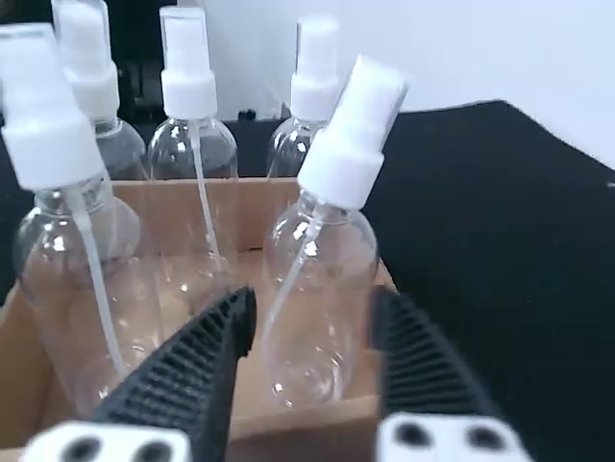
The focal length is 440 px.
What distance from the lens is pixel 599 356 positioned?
0.27m

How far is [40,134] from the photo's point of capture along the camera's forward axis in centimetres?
11.2

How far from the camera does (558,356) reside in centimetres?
27.2

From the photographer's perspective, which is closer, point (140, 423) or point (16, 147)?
point (140, 423)

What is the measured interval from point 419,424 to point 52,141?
0.356 feet

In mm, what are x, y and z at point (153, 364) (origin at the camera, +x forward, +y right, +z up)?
(94, -32, -30)

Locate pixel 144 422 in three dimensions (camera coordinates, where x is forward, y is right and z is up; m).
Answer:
(0.080, -0.029, -0.036)

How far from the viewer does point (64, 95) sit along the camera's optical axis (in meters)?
0.12

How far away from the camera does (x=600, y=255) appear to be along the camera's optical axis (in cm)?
34.0

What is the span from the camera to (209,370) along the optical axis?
0.311 feet

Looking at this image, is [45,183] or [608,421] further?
[608,421]

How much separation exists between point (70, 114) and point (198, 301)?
16.6 centimetres

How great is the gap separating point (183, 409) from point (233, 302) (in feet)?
0.12

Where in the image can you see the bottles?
(317, 279)

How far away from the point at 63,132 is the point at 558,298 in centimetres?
31.8

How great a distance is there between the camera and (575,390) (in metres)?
0.25

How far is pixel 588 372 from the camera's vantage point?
263 mm

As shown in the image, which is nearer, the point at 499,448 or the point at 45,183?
the point at 499,448
